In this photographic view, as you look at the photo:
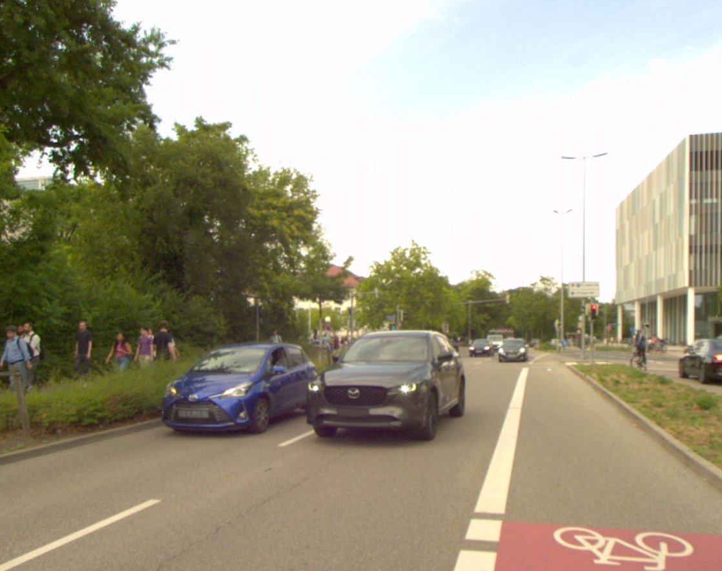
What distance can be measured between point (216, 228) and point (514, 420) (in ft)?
61.3

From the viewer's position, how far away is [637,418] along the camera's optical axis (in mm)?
10472

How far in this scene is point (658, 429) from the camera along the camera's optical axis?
9060mm

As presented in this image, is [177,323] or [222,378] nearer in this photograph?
[222,378]

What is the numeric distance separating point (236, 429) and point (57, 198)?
170 inches

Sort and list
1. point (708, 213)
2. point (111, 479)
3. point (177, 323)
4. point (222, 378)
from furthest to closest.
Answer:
point (708, 213) → point (177, 323) → point (222, 378) → point (111, 479)

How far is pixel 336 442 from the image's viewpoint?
365 inches

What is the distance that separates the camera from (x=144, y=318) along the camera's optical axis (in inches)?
802

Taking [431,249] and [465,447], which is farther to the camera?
[431,249]

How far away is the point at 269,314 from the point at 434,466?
2644 centimetres

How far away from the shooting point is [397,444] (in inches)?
353

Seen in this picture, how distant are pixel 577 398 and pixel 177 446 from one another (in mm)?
9981

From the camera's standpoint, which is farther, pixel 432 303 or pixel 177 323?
pixel 432 303

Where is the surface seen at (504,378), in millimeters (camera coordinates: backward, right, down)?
(-22383, 5363, 3579)

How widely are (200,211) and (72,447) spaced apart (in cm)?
1957

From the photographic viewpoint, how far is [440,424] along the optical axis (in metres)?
9.23

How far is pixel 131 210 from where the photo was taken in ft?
81.3

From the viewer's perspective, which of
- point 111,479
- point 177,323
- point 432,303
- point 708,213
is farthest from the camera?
point 708,213

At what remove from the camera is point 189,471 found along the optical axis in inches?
286

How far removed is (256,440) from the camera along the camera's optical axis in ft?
30.5

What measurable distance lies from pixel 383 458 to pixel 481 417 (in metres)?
4.42

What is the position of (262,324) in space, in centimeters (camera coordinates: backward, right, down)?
(-3280, -567, 228)

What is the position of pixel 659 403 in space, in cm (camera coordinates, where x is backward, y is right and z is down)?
(-1270, 634, 257)
